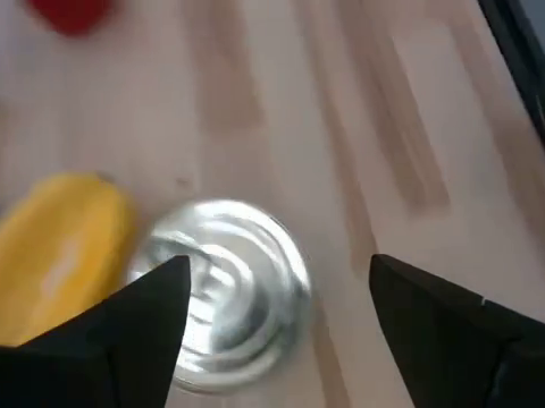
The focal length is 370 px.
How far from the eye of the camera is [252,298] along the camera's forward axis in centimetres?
15.7

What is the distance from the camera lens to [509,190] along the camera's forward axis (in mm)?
202

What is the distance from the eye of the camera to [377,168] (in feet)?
0.700

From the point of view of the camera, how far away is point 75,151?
237 mm

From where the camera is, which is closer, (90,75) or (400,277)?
(400,277)

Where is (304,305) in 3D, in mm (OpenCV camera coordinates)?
(14, 45, 164)

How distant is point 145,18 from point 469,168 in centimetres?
23.8

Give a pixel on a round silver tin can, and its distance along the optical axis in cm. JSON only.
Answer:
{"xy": [227, 288], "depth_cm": 15.6}

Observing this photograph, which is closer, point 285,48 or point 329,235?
point 329,235

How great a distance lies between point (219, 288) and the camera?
0.510ft

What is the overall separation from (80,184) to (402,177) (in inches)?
6.79

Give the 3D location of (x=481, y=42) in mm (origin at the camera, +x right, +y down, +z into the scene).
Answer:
(127, -98, 229)

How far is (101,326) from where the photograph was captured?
0.062 m

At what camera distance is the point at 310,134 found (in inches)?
8.79

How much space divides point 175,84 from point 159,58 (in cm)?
2.6

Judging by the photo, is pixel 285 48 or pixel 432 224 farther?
pixel 285 48

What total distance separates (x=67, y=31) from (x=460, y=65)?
0.257 metres

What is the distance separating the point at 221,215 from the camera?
163 mm
